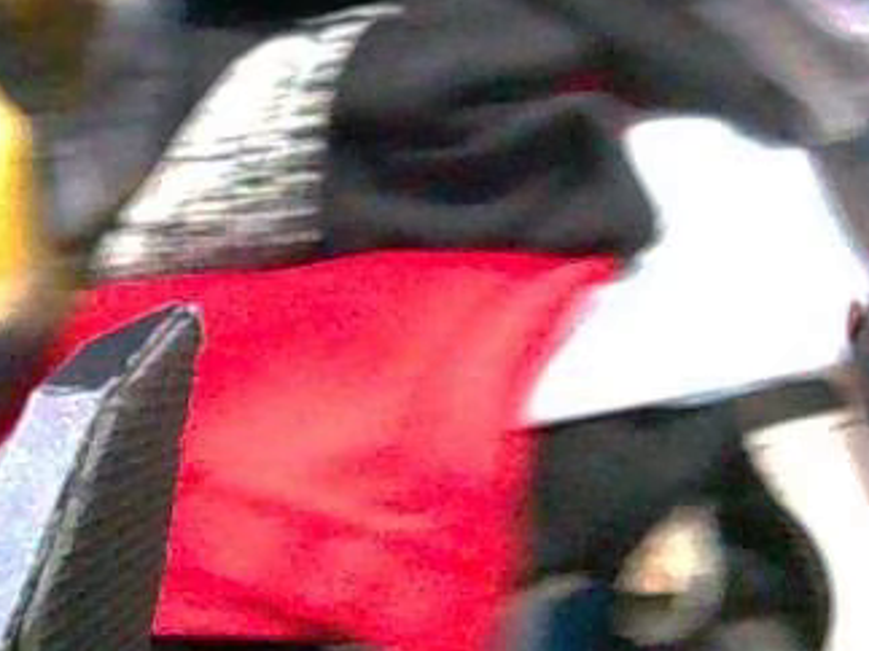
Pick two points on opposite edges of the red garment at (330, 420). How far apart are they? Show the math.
Actual size ≈ 6.8 cm
Endpoints: (318, 642), (340, 260)
Size in the image = √((340 - 318)² + (642 - 260)²) = 383 px
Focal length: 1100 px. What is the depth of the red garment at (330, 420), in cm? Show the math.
Distance from the camera = focal length × actual size / size in the image = 1100 × 6.8 / 383 = 19.5 cm
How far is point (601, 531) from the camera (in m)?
0.197
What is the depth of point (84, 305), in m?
0.208
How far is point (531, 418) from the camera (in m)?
0.195
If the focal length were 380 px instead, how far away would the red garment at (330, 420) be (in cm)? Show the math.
Distance from the camera = focal length × actual size / size in the image = 380 × 6.8 / 383 = 6.7 cm
